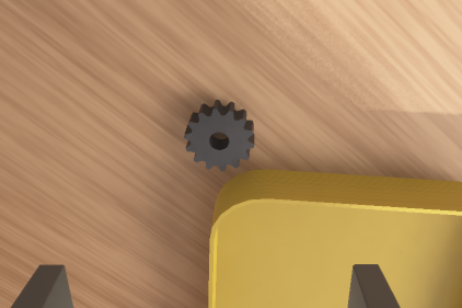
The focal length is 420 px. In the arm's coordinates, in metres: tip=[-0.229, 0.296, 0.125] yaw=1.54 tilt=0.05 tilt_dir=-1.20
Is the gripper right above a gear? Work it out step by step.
Gear: pixel (214, 145)
Where the gripper would land: (228, 147)
Offset right in the picture ≈ -0.008 m
Offset up in the picture ≈ 0.000 m
Picture right, in the arm's axes = (cos(yaw), sin(yaw)) = (cos(1.54), sin(1.54)) = (0.031, 1.000)
Picture up, in the arm's axes = (-sin(yaw), cos(yaw)) = (-1.000, 0.031)
Move = offset right · picture right + offset up · picture up = -0.008 · (0.031, 1.000) + 0.000 · (-1.000, 0.031) = (0.000, -0.008) m
Goal = tip + move = (-0.229, 0.296) + (0.000, -0.008) = (-0.229, 0.288) m
Distance to move = √(0.000² + (-0.008)²) = 0.008 m
Lined up (within 0.02 m)? 0.008 < 0.02, so yes
